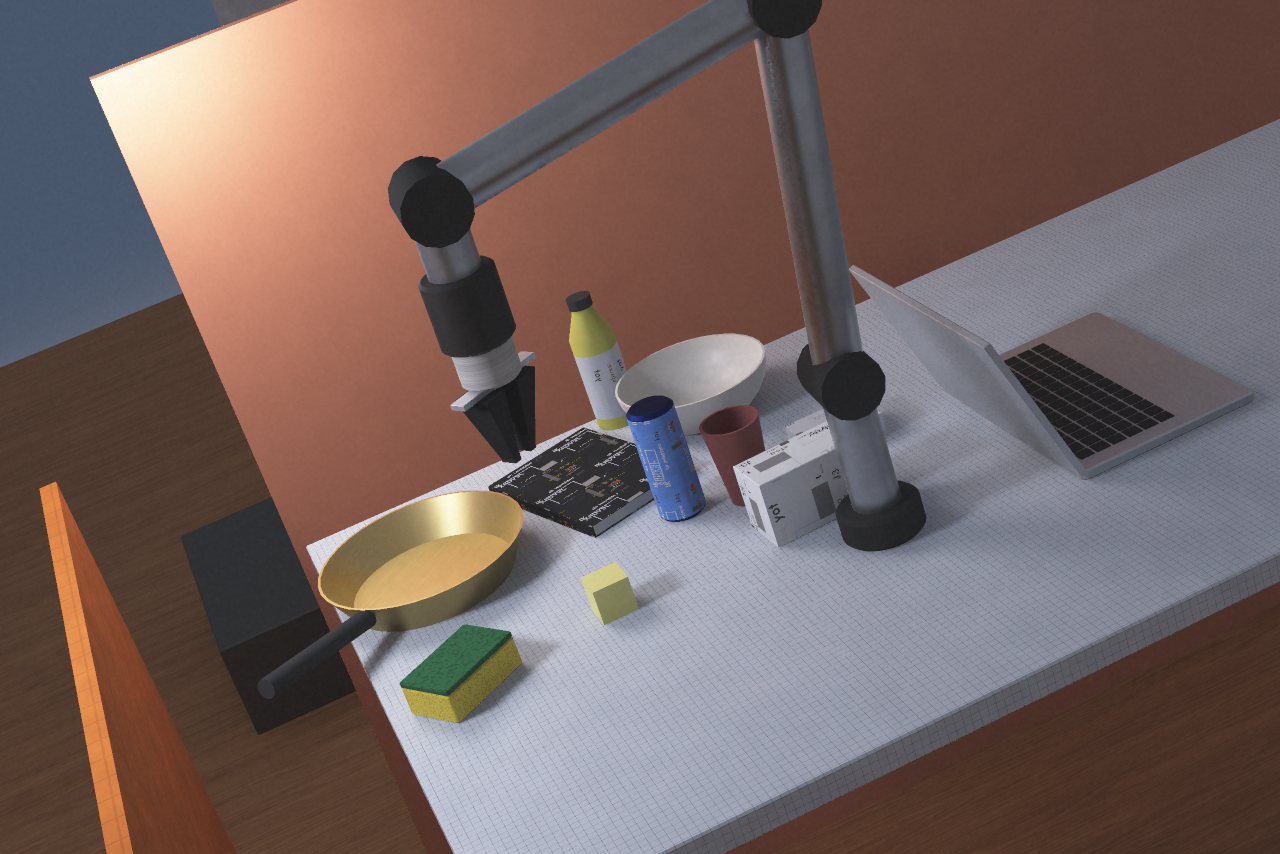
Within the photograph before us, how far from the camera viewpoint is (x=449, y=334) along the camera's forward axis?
1842 mm

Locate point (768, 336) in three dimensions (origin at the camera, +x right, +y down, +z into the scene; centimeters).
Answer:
(18.2, -12.8, 286.9)

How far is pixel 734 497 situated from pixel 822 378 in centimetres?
28.6

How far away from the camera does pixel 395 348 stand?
2.69 meters

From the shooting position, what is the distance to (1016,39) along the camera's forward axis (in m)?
2.85

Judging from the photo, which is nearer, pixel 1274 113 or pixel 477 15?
pixel 477 15

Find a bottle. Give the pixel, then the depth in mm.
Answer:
[597,360], 2432 mm

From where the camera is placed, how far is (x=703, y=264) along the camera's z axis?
110.25 inches

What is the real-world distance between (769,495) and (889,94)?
3.052ft

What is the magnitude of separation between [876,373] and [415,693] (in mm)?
550

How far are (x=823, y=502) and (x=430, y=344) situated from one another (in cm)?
78.7

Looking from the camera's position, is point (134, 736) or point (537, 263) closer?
point (134, 736)

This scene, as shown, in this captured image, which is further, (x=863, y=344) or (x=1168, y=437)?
(x=863, y=344)

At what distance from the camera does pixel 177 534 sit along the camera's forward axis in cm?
492.7

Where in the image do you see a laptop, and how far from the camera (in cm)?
[1071,380], 220.3 cm

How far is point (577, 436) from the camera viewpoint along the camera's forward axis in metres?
2.45

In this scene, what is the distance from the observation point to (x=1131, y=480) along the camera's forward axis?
79.05 inches

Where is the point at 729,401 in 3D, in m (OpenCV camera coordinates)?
(0.103, -0.029, 2.334)

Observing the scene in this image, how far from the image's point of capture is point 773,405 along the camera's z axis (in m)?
2.40
